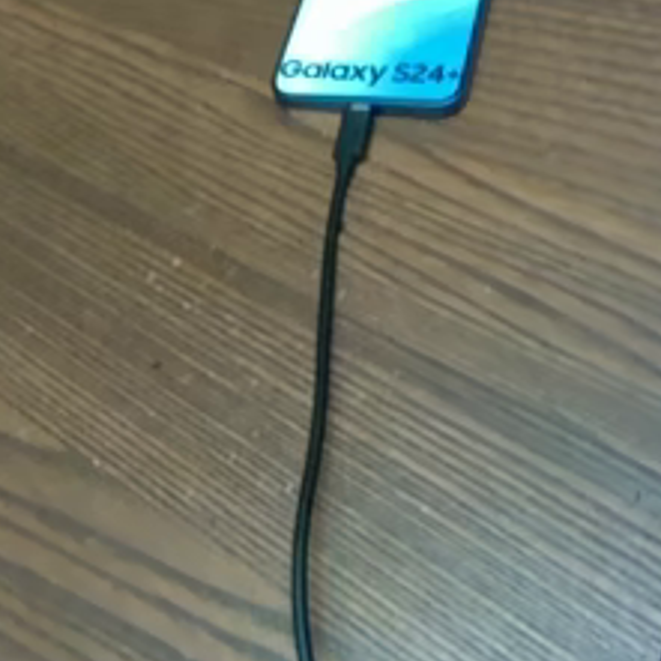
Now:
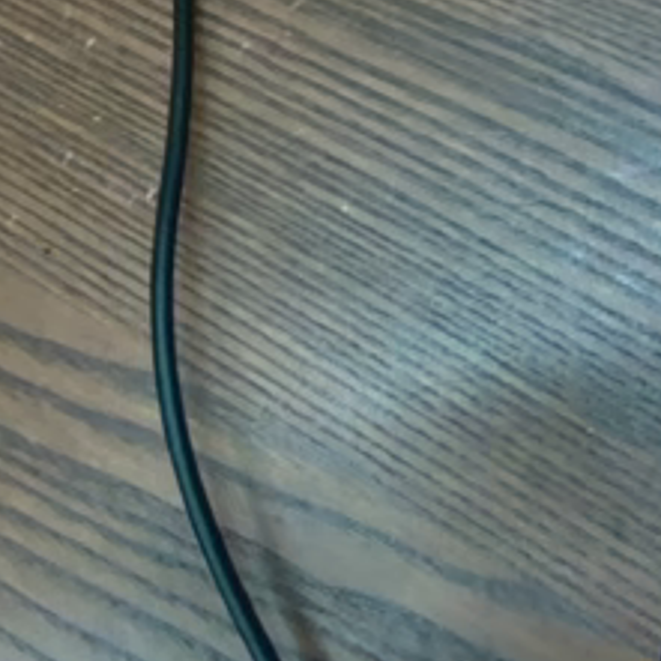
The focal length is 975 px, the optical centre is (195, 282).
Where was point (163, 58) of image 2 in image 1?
[304, 399]
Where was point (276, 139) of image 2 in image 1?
[378, 458]
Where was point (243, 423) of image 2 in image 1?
[346, 654]
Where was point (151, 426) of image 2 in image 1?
[280, 652]
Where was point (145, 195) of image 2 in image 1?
[285, 488]
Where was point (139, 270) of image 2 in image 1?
[278, 540]
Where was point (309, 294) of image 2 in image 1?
[397, 565]
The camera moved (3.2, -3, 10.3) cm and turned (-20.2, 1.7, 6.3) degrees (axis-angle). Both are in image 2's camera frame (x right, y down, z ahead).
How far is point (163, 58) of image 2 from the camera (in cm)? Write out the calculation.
Match in image 1: (304, 399)
Lens distortion: small
Corrected for the turn = (304, 399) rotated by (20.2, -1.7, -6.3) degrees = (270, 40)
Shift in x = 270 - 163 = 107 px
Pixels from centre = 270 - 195 = 75 px
Depth = (focal length * move right - pixels from centre * move ahead) / shift = (975 * 3.2 - 75 * 10.3) / 107 = (3120 - 772.5) / 107 = 2347.5 / 107 = 21.9 cm
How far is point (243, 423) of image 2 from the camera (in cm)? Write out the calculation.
Match in image 1: (346, 654)
Lens distortion: small
Corrected for the turn = (346, 654) rotated by (20.2, -1.7, -6.3) degrees = (327, 278)
Shift in y = 278 - 423 = -145 px
Pixels from centre = 278 - 282 = -4 px
Depth = (focal length * move down - pixels from centre * move ahead) / shift = (975 * (-3) - (-4) * 10.3) / (-145) = (-2925 - (-41.2)) / (-145) = -2883.8 / (-145) = 19.9 cm
